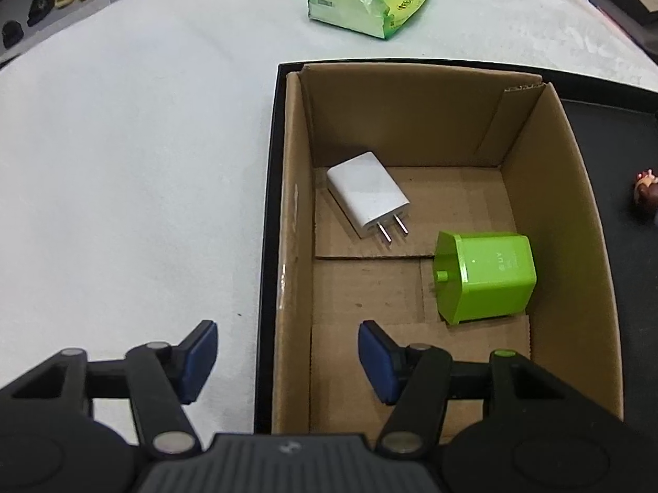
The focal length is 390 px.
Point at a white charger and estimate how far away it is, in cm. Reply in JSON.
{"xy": [369, 196], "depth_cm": 23.5}
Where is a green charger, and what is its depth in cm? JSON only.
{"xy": [487, 277], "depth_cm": 18.4}
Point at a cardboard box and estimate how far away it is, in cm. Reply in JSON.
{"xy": [293, 253], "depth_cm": 16.2}
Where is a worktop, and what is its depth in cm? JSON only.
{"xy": [83, 149], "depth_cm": 34.0}
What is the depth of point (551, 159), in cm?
18.1
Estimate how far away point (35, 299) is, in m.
0.28
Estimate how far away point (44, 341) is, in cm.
26.2
